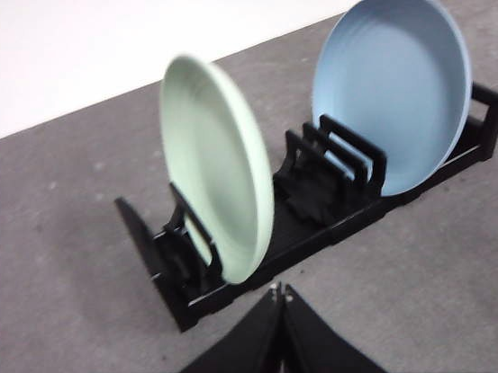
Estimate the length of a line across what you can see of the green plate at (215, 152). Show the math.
Actual size ≈ 18.2 cm
Edges: (184, 56), (251, 272)
Apparent size = √((251 - 184)² + (272 - 56)²) = 226 px
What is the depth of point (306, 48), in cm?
76.9
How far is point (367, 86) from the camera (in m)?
0.460
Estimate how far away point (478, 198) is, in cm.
43.8
